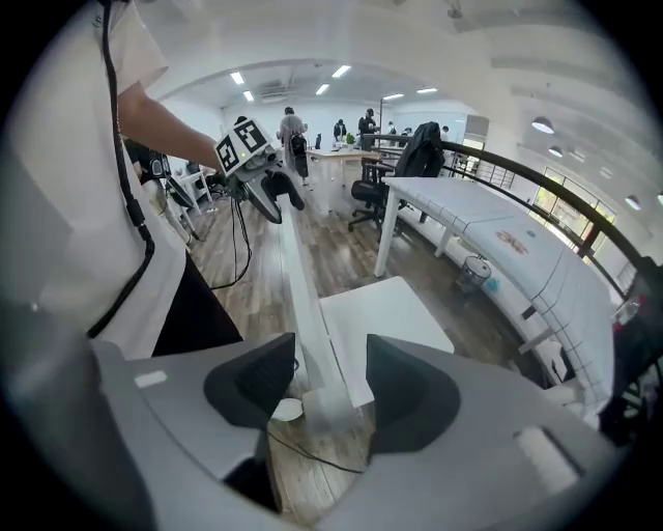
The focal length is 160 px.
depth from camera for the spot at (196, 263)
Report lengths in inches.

57.6 in

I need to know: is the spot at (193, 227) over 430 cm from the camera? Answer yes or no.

no

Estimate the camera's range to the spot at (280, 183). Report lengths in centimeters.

30.7 cm

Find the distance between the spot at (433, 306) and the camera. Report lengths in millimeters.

1024 mm

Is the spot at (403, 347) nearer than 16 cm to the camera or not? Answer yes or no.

yes

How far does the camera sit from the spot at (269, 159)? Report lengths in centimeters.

26.3 cm

